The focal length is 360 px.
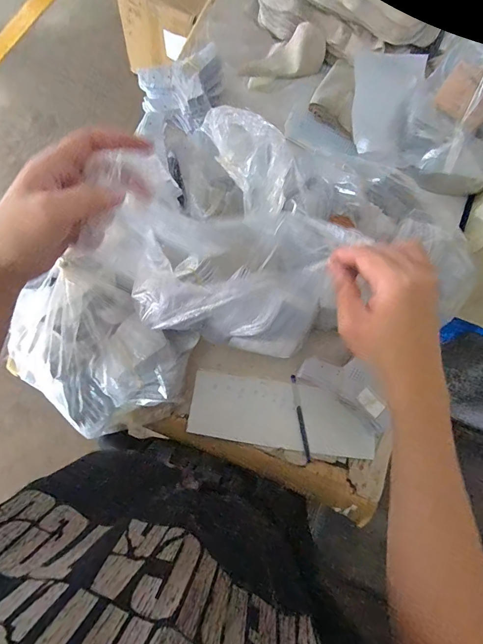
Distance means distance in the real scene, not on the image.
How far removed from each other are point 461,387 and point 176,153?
1037 mm

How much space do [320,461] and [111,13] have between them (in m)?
2.426

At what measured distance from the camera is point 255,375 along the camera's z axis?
58.2cm

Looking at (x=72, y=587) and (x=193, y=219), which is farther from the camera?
(x=193, y=219)

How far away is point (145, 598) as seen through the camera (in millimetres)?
231

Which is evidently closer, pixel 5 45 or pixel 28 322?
pixel 28 322

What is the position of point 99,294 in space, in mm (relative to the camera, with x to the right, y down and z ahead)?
(-188, -37, 481)

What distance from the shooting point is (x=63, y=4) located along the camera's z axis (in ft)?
5.858

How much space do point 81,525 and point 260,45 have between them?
35.25 inches

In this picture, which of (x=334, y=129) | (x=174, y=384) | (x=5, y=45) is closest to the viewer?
(x=174, y=384)

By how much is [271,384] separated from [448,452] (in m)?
0.307

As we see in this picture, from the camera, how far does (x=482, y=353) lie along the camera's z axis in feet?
3.231

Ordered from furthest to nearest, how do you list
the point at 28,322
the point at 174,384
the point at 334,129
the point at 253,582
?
the point at 334,129
the point at 174,384
the point at 28,322
the point at 253,582

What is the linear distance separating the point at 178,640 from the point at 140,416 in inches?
14.32

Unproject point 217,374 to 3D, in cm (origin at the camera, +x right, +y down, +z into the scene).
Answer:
(-3.8, 8.3, 57.6)

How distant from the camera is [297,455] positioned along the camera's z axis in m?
0.555

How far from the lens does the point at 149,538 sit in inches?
10.99

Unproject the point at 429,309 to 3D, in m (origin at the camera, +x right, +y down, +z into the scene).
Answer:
(0.149, -0.010, 0.289)

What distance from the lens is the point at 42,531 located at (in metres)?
0.278

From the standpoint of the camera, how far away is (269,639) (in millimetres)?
250

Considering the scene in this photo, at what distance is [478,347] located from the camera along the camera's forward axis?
989mm

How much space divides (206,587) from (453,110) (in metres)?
0.741

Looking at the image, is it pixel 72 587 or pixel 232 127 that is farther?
pixel 232 127
